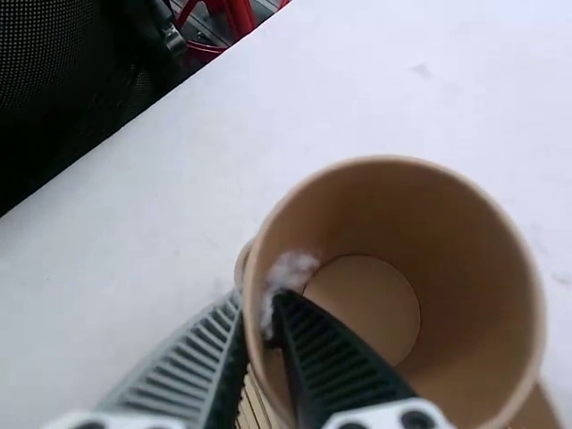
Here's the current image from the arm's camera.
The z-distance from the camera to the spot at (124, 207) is 11.2 in.
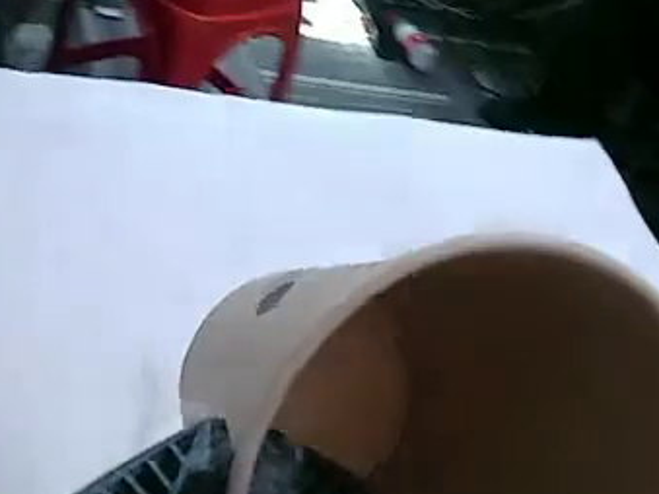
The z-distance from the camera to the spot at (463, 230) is 18.3 in.
